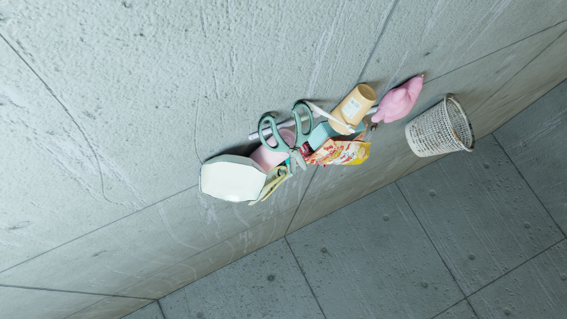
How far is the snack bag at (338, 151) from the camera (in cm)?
115.9
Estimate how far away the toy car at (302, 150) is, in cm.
119.4
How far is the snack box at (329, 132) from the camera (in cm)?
117.0
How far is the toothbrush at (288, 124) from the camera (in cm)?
96.6
